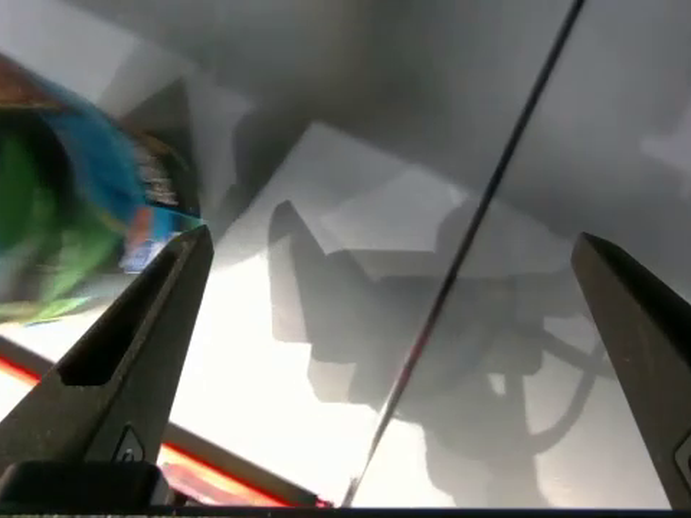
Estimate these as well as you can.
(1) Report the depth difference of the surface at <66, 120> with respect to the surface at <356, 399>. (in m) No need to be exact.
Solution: -0.06 m
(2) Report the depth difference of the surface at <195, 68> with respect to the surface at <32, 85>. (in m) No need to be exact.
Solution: 0.09 m
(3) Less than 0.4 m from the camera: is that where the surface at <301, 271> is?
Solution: yes
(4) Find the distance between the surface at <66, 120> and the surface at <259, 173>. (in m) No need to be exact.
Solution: 0.08 m
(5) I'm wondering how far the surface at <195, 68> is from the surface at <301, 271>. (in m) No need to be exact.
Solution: 0.09 m
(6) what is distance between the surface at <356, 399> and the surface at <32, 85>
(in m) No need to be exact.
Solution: 0.13 m
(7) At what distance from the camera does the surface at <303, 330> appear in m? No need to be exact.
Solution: 0.18 m
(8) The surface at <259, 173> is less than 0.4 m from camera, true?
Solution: yes
